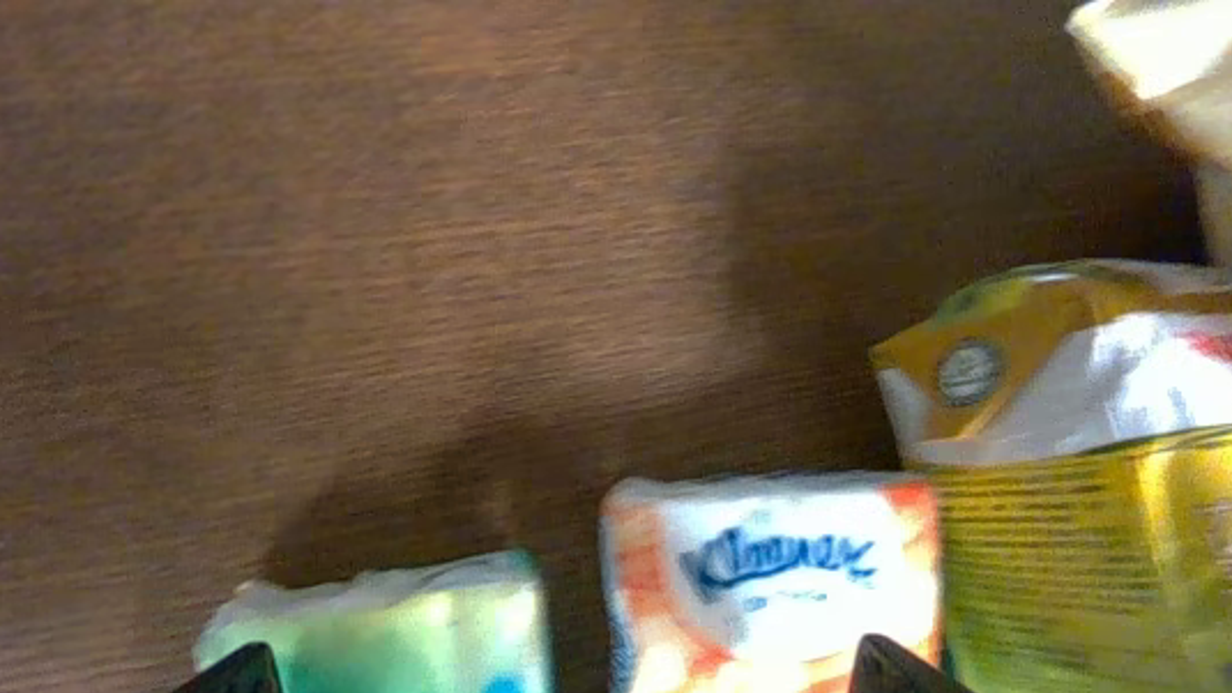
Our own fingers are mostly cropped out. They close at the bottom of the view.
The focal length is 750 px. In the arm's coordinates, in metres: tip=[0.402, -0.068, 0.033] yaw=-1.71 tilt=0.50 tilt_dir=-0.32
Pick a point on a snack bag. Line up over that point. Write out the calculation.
Snack bag: at (765, 567)
Spot straight below the gripper: (553, 645)
Offset right in the picture ≈ 0.031 m
Offset up in the picture ≈ 0.012 m
Picture right, in the arm's axes = (cos(yaw), sin(yaw)) = (cos(-1.71), sin(-1.71)) = (-0.139, -0.990)
Picture up, in the arm's axes = (-sin(yaw), cos(yaw)) = (0.990, -0.139)
Move = offset right · picture right + offset up · picture up = 0.031 · (-0.139, -0.990) + 0.012 · (0.990, -0.139) = (0.008, -0.032) m
Target = tip + move = (0.402, -0.068) + (0.008, -0.032) = (0.410, -0.100) m
Distance to move = √(0.008² + (-0.032)²) = 0.033 m
Lined up before moving (within 0.02 m)? 0.033 ≥ 0.02, so no
